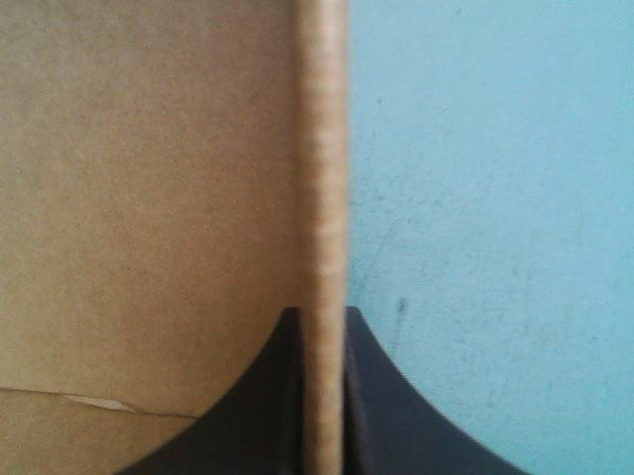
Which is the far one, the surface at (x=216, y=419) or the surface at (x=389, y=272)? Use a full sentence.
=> Of the surface at (x=216, y=419) and the surface at (x=389, y=272), the more remote from the camera is the surface at (x=389, y=272).
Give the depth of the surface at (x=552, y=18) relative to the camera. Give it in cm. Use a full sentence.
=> Relative to the camera, the surface at (x=552, y=18) sits at a depth of 35.1 cm.
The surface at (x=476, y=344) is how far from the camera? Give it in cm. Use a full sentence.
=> The camera is separated from the surface at (x=476, y=344) by 33.1 cm.
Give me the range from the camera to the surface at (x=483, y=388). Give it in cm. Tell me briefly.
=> The surface at (x=483, y=388) is at a depth of 32.7 cm.
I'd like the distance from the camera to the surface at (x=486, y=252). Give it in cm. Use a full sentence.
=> The camera is separated from the surface at (x=486, y=252) by 33.7 cm.
